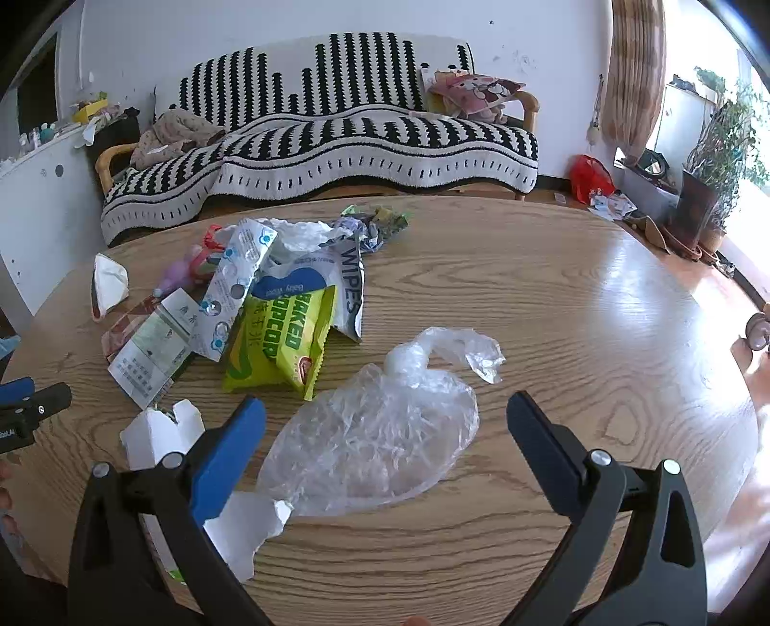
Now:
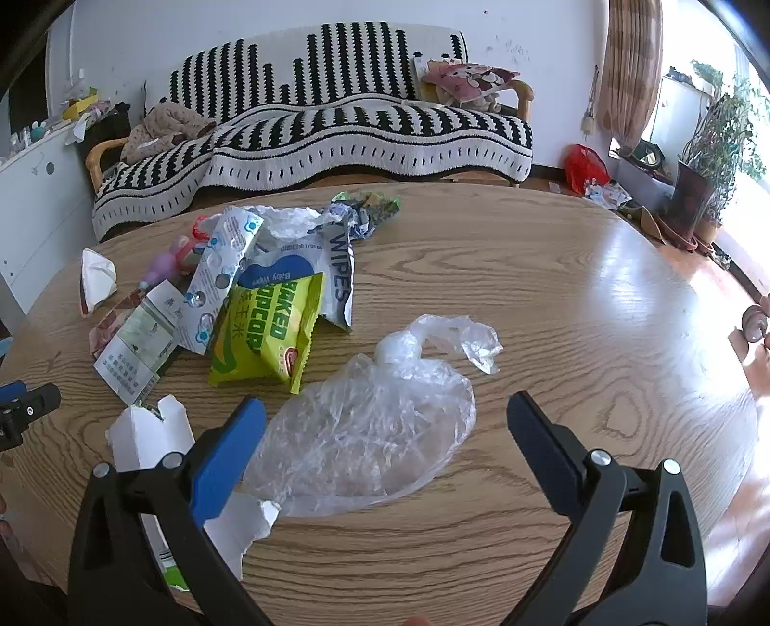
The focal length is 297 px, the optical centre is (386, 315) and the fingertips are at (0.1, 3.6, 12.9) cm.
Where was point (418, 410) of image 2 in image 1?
[424, 417]
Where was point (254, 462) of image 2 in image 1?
[269, 464]
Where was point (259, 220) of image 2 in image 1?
[273, 233]
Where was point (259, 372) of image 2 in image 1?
[273, 379]
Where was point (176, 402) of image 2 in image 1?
[191, 406]
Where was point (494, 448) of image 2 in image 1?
[496, 454]
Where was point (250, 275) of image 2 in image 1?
[264, 286]
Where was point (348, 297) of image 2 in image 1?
[359, 309]
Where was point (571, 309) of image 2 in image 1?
[574, 321]
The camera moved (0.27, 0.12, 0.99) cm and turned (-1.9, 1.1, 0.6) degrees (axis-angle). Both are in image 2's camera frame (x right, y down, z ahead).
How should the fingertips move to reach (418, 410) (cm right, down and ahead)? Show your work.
Match in image 1: (424, 417)
Lens distortion: small
Without the rotation = (424, 417) rotated by (1.9, -1.1, -0.6) degrees = (419, 406)
Parallax in y = 406 - 410 = -4 px, too small to triangulate
Depth ≈ 15.8 cm
Right of the camera ≈ 1.7 cm
Down from the camera ≈ 5.3 cm
From the fingertips = (right, down, depth) - fingertips = (1.7, 5.3, 15.8) - (0.1, 3.6, 12.9) = (1.6, 1.7, 2.9) cm
Would closing now pinch that exact spot? no
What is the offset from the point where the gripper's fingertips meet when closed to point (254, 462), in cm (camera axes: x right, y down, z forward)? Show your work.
Match in image 1: (269, 464)
Lens distortion: too large to triangulate
Depth ≈ 14.7 cm
Right of the camera ≈ -7.8 cm
Down from the camera ≈ 8.7 cm
From the fingertips = (right, down, depth) - fingertips = (-7.8, 8.7, 14.7) - (0.1, 3.6, 12.9) = (-7.9, 5.1, 1.8) cm
Would closing now pinch that exact spot? no
